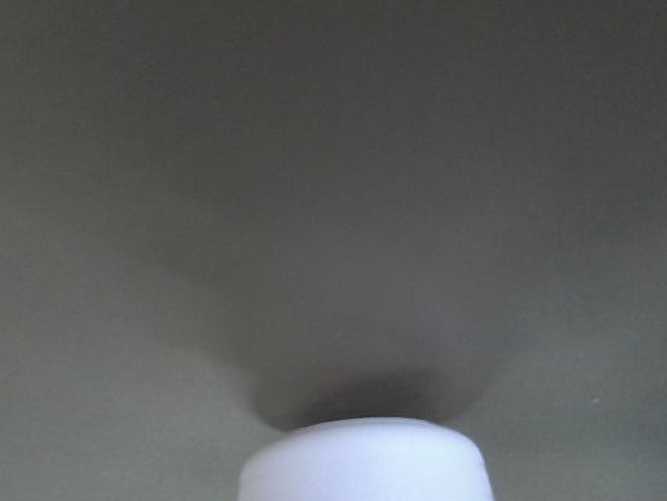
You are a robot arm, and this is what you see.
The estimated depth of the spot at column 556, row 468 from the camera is 20.3 centimeters.
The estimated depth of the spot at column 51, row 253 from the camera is 9.7 centimeters.
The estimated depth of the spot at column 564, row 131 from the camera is 7.9 centimeters.
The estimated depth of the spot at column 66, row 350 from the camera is 12.4 centimeters.
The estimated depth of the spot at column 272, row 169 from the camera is 8.3 centimeters.
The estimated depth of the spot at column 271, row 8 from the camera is 6.4 centimeters.
